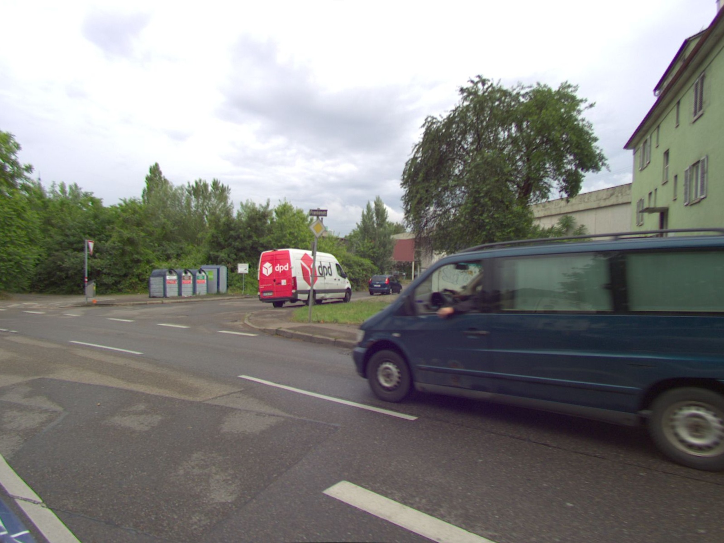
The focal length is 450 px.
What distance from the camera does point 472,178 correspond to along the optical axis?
13373 millimetres

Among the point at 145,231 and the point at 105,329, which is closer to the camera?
the point at 105,329

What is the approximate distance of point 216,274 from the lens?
29095 mm

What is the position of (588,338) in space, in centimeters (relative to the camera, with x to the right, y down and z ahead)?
(201, 58, 412)

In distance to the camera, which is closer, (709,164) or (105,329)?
(105,329)

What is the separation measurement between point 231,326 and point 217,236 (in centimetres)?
2170

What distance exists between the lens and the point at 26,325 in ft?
45.0

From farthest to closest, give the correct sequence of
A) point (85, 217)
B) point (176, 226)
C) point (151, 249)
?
point (85, 217) > point (176, 226) > point (151, 249)

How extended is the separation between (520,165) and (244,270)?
739 inches

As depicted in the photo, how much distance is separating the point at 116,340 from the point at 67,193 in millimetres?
40247

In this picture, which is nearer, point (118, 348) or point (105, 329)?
point (118, 348)

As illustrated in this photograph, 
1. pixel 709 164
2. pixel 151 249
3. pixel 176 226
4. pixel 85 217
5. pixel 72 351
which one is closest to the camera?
pixel 72 351

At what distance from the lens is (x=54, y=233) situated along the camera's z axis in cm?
3517

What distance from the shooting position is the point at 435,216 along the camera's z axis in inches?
603

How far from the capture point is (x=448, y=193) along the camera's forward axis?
14.8 meters

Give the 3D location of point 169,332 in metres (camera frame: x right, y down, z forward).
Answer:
(-5.31, 1.62, 12.15)

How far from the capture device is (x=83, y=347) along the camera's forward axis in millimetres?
9320

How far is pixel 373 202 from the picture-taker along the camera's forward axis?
53.2 m

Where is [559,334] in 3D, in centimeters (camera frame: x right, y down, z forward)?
(181, 56, 424)

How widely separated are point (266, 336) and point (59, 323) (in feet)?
26.9

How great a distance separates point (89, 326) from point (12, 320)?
4.42 meters

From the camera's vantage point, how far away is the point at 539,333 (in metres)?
4.45

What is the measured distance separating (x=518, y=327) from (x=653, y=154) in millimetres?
22628
